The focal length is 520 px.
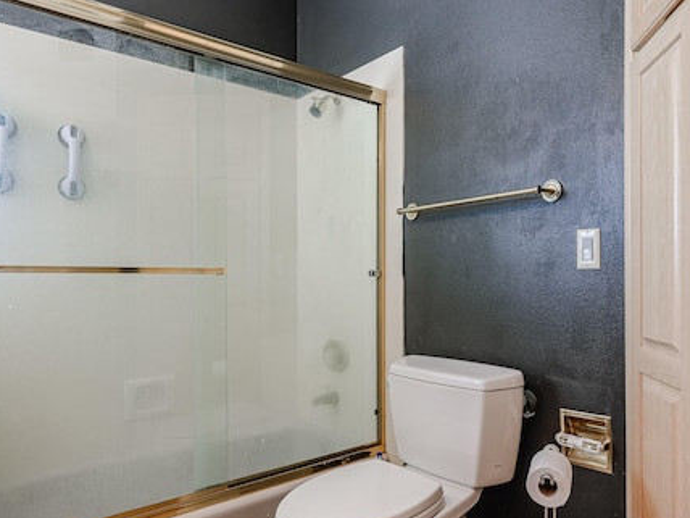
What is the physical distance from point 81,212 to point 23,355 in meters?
0.45

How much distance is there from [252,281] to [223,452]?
62 cm

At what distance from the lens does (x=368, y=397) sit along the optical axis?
86.1 inches

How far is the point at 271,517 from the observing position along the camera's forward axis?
1.83m

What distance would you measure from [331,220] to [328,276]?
0.23m

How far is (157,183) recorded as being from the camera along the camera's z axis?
5.99 feet

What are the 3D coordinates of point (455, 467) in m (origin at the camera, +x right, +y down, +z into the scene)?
(0.34, 0.63, 1.53)

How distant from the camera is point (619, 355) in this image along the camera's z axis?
1.31 meters

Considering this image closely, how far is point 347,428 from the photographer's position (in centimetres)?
215

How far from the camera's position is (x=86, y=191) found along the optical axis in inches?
68.3

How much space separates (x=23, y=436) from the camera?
1590 millimetres

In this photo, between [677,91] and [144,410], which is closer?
[677,91]

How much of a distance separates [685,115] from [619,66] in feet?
1.36

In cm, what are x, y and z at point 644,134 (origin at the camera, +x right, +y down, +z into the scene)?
(72, -30, 120)

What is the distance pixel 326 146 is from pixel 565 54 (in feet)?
3.29

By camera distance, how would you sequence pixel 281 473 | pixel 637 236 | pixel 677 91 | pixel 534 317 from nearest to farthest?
pixel 677 91
pixel 637 236
pixel 534 317
pixel 281 473

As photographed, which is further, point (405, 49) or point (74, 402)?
point (405, 49)

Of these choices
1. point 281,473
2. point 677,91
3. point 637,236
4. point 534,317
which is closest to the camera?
point 677,91

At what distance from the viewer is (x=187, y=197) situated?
186 cm

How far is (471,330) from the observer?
69.0 inches

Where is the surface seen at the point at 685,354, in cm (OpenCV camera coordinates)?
(67, 19, 96)

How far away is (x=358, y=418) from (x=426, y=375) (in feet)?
2.19

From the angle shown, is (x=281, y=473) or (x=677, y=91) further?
(x=281, y=473)
